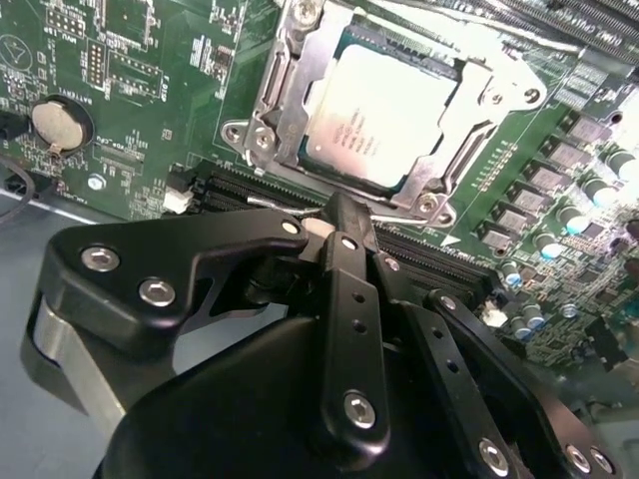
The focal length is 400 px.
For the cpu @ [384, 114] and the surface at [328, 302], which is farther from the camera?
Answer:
the cpu @ [384, 114]
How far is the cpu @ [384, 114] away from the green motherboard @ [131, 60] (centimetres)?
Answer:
9.5 cm
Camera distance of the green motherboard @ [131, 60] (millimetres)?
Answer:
144 mm
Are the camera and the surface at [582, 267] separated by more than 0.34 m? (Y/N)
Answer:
N
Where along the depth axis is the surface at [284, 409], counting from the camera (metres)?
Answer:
0.066 m
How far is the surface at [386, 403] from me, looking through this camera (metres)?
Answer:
0.066 m
